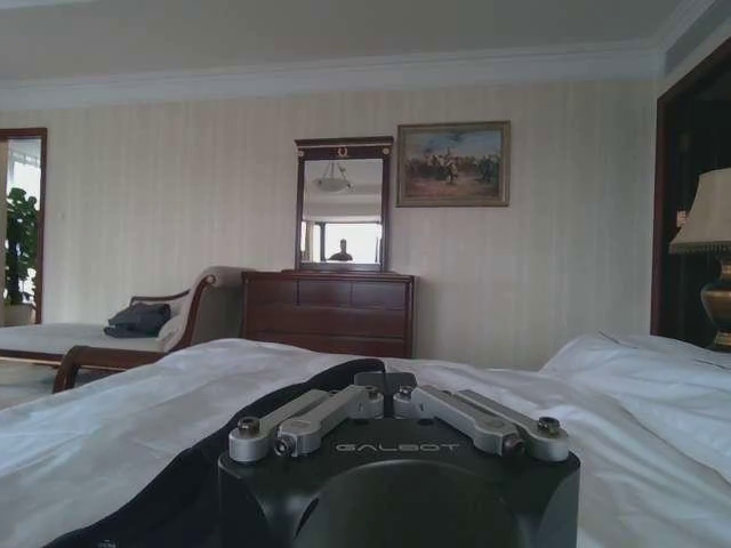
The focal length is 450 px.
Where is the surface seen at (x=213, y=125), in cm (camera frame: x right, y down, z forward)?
(-118.8, -122.8, 358.9)

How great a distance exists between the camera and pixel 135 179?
3710 millimetres

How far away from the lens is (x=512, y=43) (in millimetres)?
3066

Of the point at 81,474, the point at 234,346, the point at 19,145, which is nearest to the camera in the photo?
the point at 81,474

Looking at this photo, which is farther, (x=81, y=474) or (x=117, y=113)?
(x=117, y=113)

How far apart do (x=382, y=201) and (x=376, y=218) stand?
0.132m

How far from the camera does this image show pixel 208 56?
130.46 inches

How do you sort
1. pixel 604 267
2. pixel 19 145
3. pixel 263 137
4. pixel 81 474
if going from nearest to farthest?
pixel 81 474, pixel 604 267, pixel 263 137, pixel 19 145

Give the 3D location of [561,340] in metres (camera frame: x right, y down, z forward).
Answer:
(1.386, 0.440, 3.079)

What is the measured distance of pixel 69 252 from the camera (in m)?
3.815

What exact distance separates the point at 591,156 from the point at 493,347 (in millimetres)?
1482

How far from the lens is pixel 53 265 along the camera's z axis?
151.20 inches

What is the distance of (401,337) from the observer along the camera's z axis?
9.268ft

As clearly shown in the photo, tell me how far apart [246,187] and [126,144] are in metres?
1.155

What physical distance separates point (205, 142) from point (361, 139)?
1310mm

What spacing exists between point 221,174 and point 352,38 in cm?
143.6

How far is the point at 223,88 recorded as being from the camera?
3.563m

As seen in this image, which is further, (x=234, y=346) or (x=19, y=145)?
(x=19, y=145)

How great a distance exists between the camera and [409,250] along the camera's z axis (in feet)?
10.812

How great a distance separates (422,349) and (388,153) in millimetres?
1456

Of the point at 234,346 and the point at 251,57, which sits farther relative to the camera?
the point at 251,57

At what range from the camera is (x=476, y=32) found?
293.2 centimetres

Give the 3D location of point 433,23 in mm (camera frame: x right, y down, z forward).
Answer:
(465, -1624, 2838)
